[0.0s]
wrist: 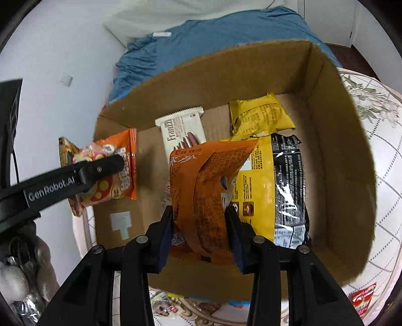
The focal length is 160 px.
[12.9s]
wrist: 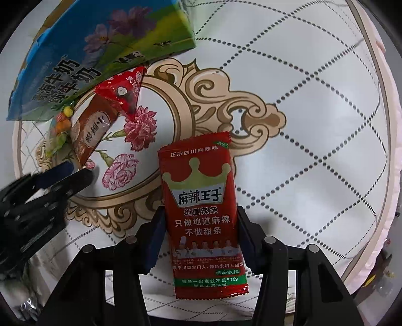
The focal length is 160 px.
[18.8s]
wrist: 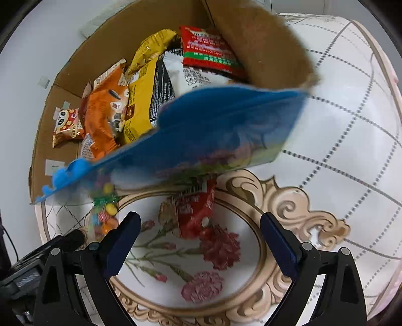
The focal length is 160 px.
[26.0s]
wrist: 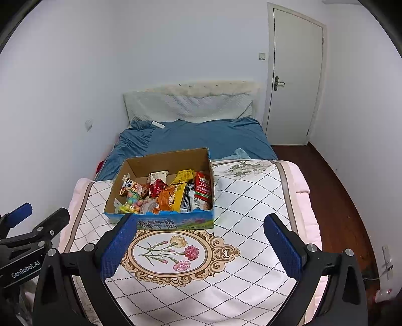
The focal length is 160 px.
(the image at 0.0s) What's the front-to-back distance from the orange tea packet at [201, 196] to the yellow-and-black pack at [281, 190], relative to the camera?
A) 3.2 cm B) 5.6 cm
B
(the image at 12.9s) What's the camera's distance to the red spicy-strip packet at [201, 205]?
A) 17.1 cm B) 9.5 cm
B
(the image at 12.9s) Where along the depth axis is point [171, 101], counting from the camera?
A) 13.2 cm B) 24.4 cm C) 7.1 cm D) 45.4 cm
A
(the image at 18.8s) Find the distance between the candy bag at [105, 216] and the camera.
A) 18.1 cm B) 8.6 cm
A
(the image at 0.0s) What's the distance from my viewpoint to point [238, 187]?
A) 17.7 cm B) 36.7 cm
A
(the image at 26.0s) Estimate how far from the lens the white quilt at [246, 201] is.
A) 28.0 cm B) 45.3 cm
B
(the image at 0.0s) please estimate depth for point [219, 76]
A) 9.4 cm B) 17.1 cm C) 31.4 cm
B
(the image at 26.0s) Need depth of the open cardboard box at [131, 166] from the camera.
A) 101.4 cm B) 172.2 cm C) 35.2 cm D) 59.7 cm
D
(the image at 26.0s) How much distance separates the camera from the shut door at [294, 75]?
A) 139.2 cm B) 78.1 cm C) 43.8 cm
A
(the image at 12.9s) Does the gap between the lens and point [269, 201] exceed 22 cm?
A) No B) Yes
A
